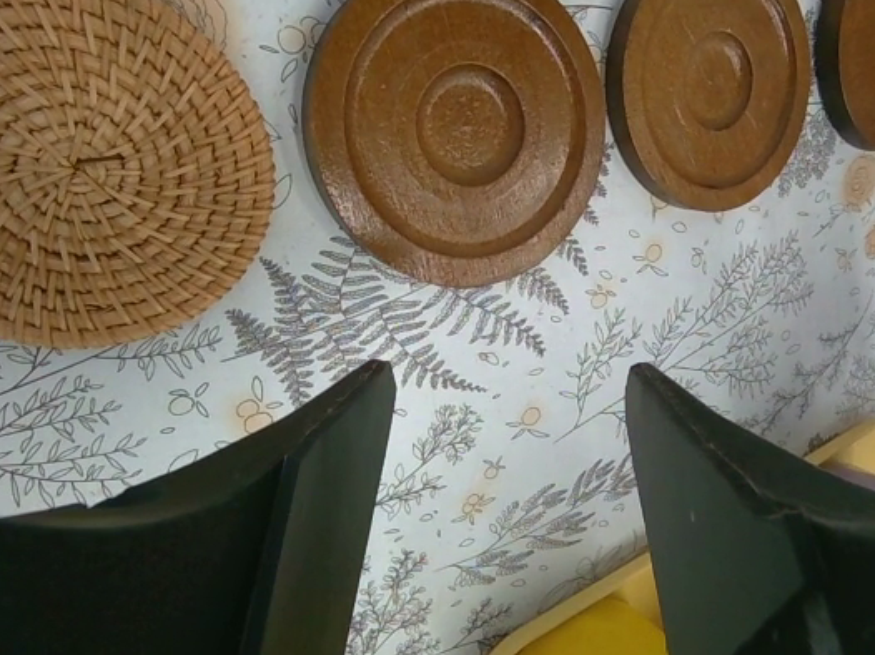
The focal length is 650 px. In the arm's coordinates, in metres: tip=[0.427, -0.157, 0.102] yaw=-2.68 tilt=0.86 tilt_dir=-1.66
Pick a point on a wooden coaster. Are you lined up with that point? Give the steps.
Wooden coaster: at (454, 115)
Going straight down, the gripper lands at: (377, 306)
Error right in the image ≈ 0.027 m
Error up in the image ≈ 0.065 m
Image right, in the arm's axes = (cos(yaw), sin(yaw)) = (cos(-2.68), sin(-2.68)) = (-0.895, -0.445)
Image up, in the arm's axes = (-sin(yaw), cos(yaw)) = (0.445, -0.895)
Move = error right · image right + error up · image up = 0.027 · (-0.895, -0.445) + 0.065 · (0.445, -0.895) = (0.005, -0.070) m
Target = tip + move = (0.427, -0.157) + (0.005, -0.070) = (0.432, -0.227) m
Distance to move = √(0.005² + (-0.070)²) = 0.070 m
Lined up (within 0.02 m)? 0.070 ≥ 0.02, so no
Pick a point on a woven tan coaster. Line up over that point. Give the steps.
Woven tan coaster: at (132, 170)
Going straight down, the gripper lands at: (377, 306)
Error right in the image ≈ -0.070 m
Error up in the image ≈ 0.046 m
Image right, in the arm's axes = (cos(yaw), sin(yaw)) = (cos(-2.68), sin(-2.68)) = (-0.895, -0.445)
Image up, in the arm's axes = (-sin(yaw), cos(yaw)) = (0.445, -0.895)
Move = error right · image right + error up · image up = -0.070 · (-0.895, -0.445) + 0.046 · (0.445, -0.895) = (0.083, -0.010) m
Target = tip + move = (0.427, -0.157) + (0.083, -0.010) = (0.510, -0.167) m
Distance to move = √(0.083² + (-0.010)²) = 0.084 m
Lined up before moving (within 0.02 m)? 0.084 ≥ 0.02, so no
